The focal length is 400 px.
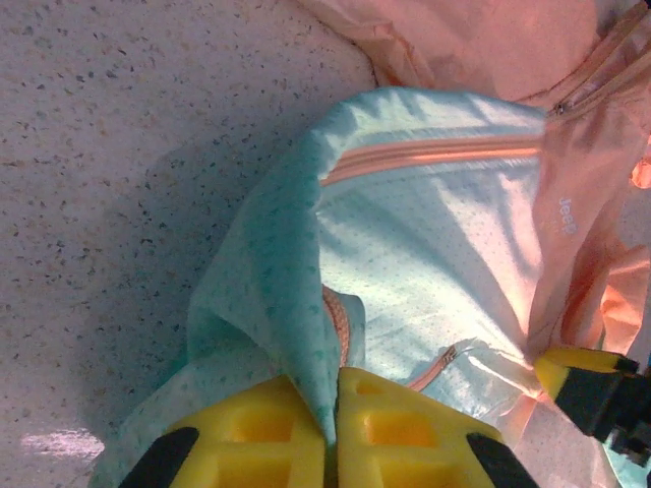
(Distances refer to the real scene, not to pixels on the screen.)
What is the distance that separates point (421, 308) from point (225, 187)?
0.152 metres

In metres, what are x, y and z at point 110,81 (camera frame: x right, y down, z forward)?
(-0.094, -0.070, 0.171)

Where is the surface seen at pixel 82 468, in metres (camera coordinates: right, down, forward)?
(-0.113, 0.105, 0.183)

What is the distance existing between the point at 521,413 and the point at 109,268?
0.410 m

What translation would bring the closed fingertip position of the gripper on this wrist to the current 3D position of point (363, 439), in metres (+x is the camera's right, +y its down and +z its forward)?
(0.005, -0.003, -0.031)

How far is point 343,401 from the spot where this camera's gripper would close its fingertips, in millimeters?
20

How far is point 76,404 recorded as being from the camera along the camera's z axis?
0.178 metres

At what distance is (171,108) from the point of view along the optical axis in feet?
0.612

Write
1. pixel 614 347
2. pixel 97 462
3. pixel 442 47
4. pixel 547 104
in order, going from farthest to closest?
pixel 614 347
pixel 547 104
pixel 442 47
pixel 97 462

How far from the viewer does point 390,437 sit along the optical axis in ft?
0.240

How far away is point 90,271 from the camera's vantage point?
0.175 m

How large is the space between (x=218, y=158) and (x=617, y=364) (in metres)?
0.389

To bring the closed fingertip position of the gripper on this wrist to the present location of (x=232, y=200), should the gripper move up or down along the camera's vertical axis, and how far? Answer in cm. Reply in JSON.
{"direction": "up", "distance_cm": 5.7}

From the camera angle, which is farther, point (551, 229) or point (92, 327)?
point (551, 229)

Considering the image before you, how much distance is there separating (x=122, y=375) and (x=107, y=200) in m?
0.083

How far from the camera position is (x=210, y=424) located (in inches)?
2.59

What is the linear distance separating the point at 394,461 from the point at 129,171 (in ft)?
0.558

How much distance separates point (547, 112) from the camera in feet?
1.138

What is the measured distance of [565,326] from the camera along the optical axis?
441mm

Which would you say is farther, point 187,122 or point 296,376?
point 187,122

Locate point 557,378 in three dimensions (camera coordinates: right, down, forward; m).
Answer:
(0.207, 0.121, 0.350)

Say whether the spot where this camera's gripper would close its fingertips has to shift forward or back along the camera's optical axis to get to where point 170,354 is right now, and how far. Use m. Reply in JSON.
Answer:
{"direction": "forward", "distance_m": 0.107}

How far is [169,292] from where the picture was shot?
196 mm

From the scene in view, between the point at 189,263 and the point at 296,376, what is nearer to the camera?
the point at 296,376

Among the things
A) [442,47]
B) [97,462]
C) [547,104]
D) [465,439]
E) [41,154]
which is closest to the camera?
[465,439]

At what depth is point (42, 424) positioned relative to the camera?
0.562 ft

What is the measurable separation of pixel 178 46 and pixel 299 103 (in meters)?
0.069
